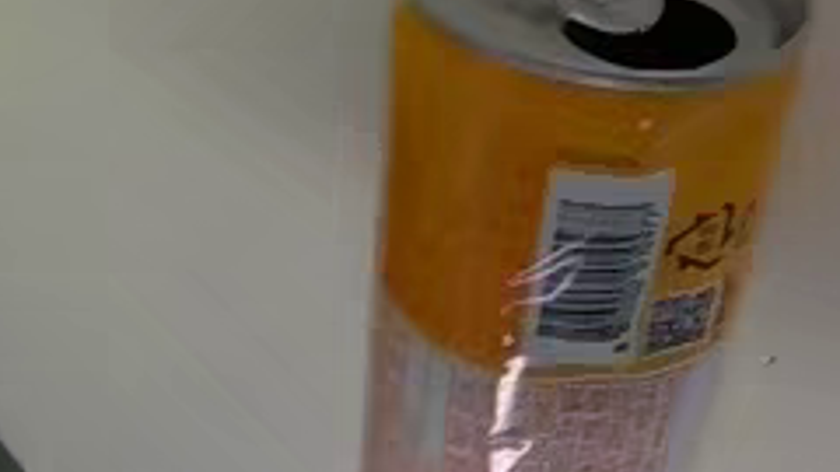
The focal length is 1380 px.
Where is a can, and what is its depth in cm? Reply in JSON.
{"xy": [579, 145], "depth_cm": 15.7}
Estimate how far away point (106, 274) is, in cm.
31.4
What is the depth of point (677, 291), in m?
0.175
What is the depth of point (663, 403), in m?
0.188
